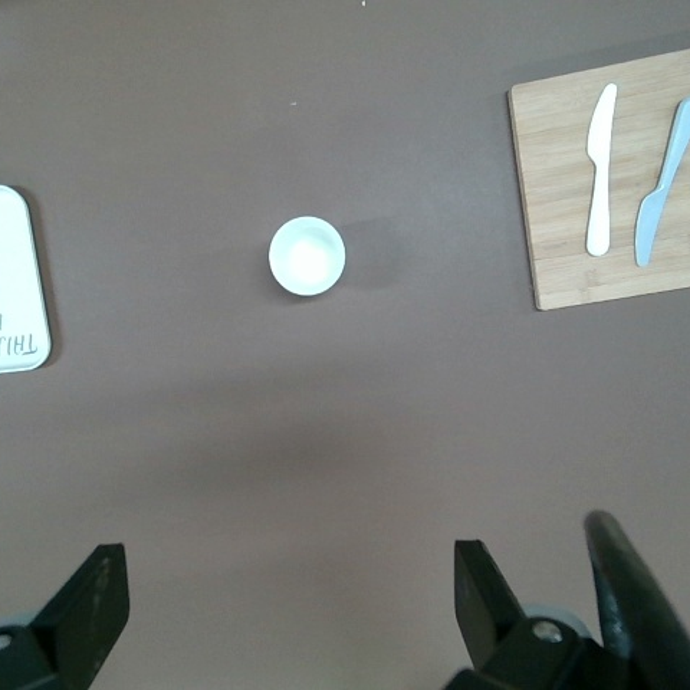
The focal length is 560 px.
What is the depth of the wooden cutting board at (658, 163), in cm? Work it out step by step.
Actual span ≈ 23.9 cm
Endpoints: (642, 59), (679, 288)
Apparent span = sqrt((679 - 642)^2 + (288 - 59)^2) = 232 px
Distance = focal length * actual span / apparent span = 560 * 23.9 / 232 = 57.7 cm
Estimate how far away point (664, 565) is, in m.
0.641
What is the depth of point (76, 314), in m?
0.665
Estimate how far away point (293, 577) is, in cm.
68.4
